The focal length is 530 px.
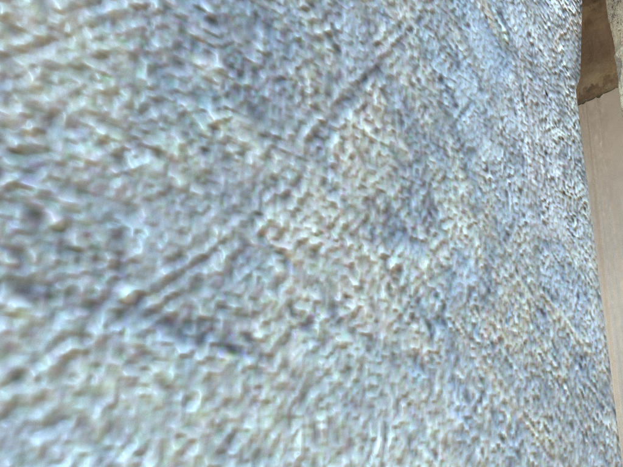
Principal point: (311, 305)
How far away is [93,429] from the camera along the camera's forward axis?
0.21 m

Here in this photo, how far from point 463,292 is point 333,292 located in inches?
5.1

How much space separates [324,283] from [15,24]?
186 millimetres

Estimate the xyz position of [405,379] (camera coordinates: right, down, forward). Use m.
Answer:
(0.06, 0.05, 0.33)

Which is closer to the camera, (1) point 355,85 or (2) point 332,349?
(2) point 332,349

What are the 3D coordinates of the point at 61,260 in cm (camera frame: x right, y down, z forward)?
(-10, -2, 22)

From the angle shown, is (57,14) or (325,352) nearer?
(57,14)

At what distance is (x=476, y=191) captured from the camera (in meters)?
0.43

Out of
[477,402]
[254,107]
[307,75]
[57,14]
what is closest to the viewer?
[57,14]

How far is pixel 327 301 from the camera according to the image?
12.0 inches

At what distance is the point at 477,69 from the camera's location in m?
0.46

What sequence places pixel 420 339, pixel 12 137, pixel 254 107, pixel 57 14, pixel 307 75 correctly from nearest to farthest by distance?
1. pixel 12 137
2. pixel 57 14
3. pixel 254 107
4. pixel 307 75
5. pixel 420 339

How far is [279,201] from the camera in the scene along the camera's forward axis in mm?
295

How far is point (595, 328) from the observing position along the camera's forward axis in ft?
1.72

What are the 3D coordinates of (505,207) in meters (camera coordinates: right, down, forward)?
(0.16, -0.08, 0.45)

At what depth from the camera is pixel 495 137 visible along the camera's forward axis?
1.52ft

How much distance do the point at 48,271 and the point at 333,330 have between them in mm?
151

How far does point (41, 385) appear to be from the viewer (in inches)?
8.0

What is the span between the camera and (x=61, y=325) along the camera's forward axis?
0.21 meters

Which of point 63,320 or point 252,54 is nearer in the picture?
point 63,320

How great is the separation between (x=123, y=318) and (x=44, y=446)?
2.3 inches

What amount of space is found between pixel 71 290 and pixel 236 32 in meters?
0.17

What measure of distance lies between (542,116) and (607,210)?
499 inches
